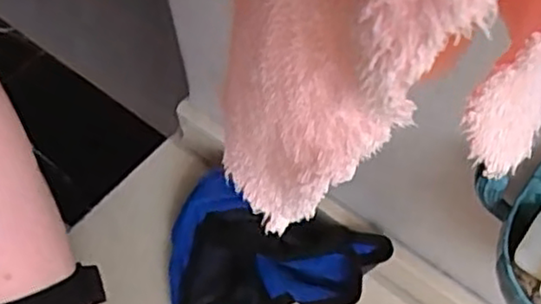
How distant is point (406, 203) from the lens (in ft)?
1.427

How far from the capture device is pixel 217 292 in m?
0.485

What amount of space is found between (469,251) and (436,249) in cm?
3.6

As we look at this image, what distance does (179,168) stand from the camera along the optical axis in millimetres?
576

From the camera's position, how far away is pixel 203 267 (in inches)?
19.29

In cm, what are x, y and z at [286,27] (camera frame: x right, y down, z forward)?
(0.3, -2.1, 11.5)

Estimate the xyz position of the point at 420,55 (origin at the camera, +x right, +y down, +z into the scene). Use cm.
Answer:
(1.8, -1.1, 7.9)

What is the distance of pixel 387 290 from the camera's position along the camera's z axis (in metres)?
0.499

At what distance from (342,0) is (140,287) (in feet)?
1.492

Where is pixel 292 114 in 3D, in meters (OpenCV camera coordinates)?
(0.004, -0.007, 0.132)

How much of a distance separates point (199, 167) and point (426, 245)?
0.205m

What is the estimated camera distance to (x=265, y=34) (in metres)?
0.125

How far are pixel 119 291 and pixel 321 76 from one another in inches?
16.87

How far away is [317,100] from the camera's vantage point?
123 millimetres

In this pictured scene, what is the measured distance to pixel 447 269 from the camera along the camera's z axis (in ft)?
1.505

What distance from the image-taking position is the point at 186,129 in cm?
56.7
